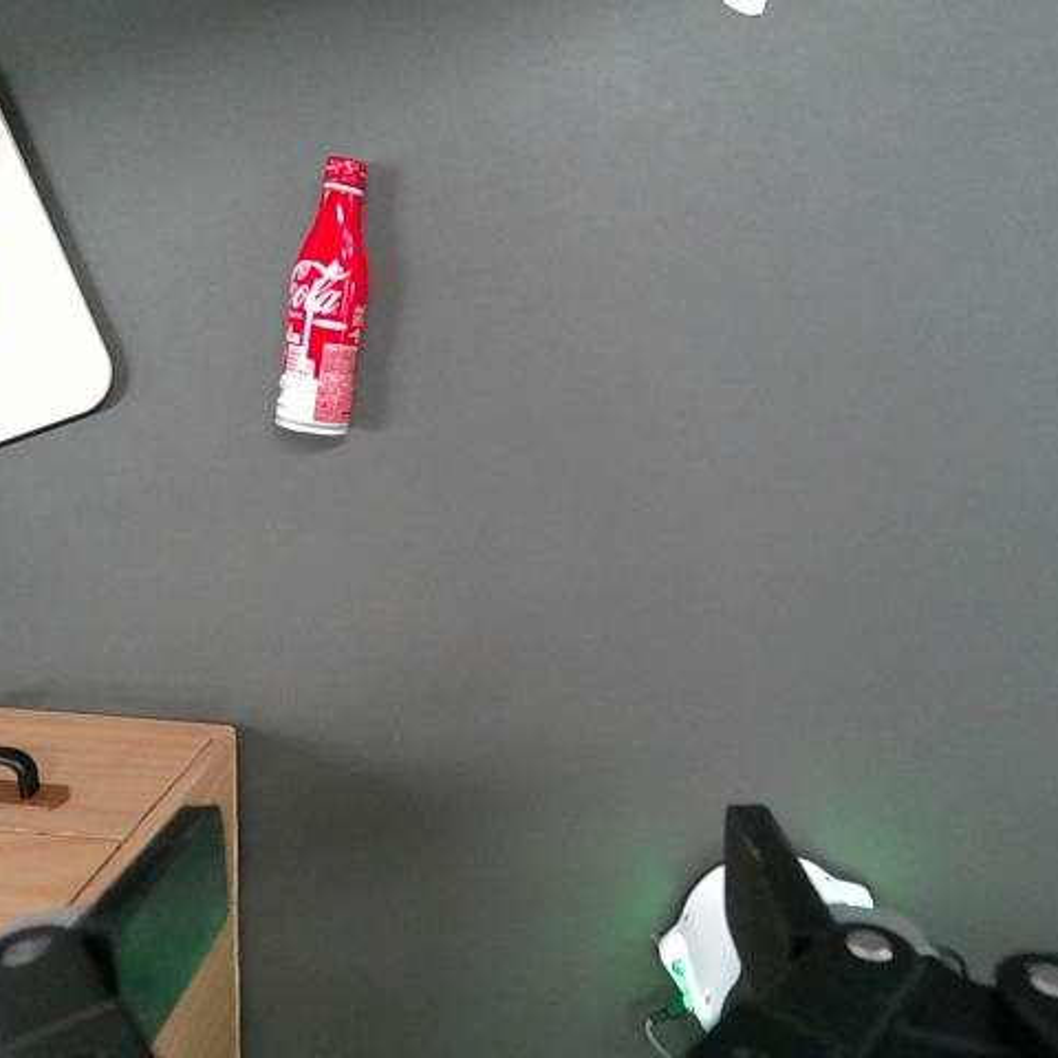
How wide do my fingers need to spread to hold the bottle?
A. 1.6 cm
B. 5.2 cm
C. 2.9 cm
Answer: B.
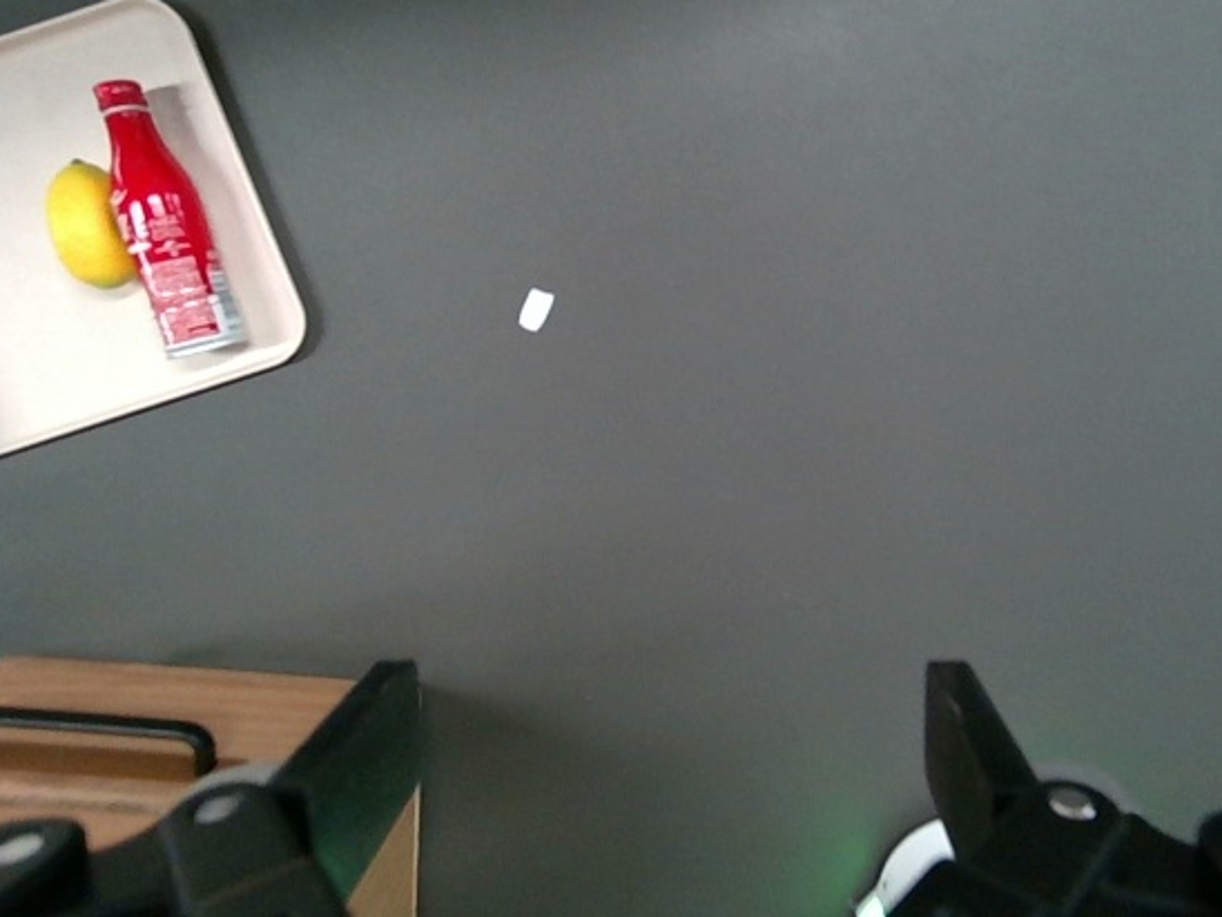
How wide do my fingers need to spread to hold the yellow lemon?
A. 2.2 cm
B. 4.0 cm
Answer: B.
